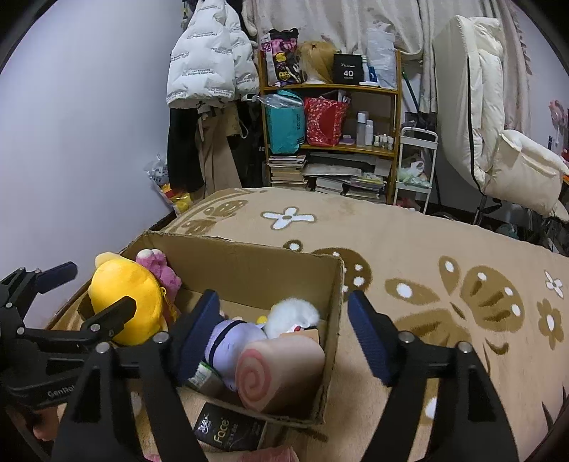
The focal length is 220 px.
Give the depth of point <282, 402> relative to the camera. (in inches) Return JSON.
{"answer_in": 5.3}
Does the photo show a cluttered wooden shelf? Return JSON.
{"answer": true}
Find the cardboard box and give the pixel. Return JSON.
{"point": [256, 263]}
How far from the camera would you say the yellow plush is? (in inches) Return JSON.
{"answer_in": 6.5}
